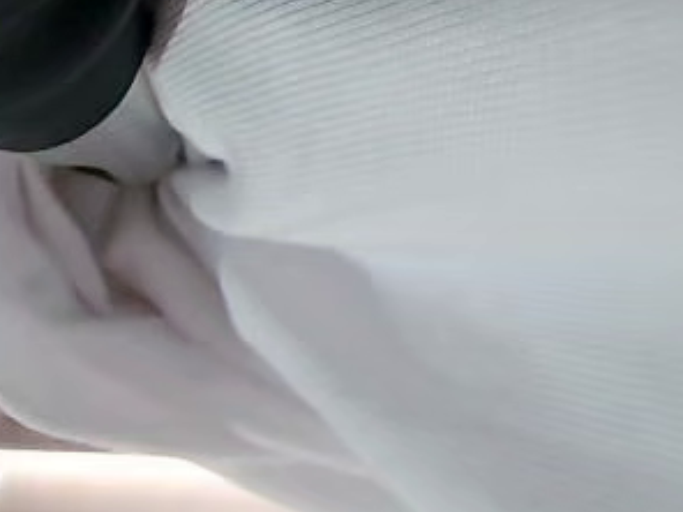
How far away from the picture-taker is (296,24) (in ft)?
0.230

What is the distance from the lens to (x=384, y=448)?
91mm

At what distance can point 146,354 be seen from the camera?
0.353 ft

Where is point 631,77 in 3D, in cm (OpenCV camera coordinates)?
(3.0, -1.9, 8.3)

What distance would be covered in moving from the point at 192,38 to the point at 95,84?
0.038 feet

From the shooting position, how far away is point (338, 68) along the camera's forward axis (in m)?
0.072

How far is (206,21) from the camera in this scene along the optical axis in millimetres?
71

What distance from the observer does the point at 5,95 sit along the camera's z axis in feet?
0.213

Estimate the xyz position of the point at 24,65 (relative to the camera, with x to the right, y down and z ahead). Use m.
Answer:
(-0.029, -0.018, 0.062)

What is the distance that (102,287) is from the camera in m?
0.107

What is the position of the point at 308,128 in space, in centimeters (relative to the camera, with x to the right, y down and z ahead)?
(-0.3, -1.4, 7.7)

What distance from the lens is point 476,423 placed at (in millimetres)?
91

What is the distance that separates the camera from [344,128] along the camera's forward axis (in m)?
0.077
